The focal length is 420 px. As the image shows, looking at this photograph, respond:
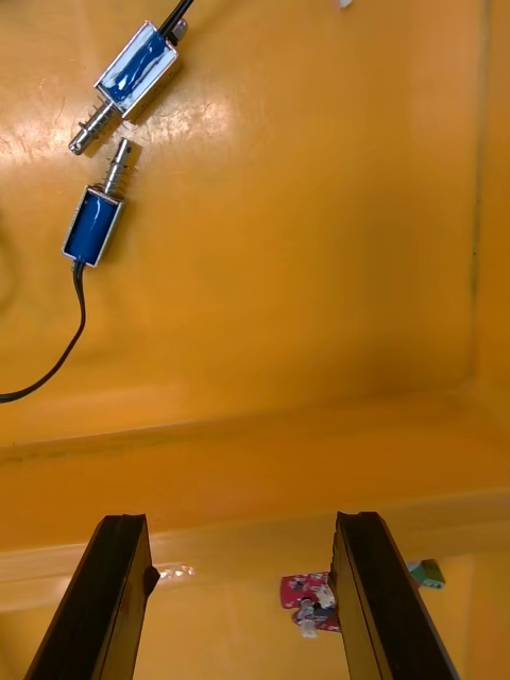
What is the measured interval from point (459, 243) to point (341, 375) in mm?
80

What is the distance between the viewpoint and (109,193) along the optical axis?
0.546 ft

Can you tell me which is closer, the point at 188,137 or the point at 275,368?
the point at 188,137

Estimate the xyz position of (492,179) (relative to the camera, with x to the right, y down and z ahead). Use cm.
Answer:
(10.3, -6.3, 17.2)

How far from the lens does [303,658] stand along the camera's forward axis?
0.891 feet

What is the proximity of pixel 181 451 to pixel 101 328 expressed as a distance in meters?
0.068

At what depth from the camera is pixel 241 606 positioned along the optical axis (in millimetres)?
254

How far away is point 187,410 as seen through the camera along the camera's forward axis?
209mm

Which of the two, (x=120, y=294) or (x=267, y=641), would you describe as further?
(x=267, y=641)

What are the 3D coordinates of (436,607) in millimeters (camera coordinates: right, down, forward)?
(120, 175, 259)

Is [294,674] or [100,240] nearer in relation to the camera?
[100,240]

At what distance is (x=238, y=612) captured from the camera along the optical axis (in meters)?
0.256

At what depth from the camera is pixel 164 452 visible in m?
0.199

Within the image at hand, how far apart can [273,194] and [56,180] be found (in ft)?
0.296

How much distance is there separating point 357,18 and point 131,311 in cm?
14.9

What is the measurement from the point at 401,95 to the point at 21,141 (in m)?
0.153

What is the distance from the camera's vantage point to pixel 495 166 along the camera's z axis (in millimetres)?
168

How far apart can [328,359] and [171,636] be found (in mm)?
209

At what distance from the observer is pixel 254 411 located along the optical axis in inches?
8.26

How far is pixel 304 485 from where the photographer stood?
16.5 cm

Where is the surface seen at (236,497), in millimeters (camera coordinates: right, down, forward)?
(-3, 66, 164)
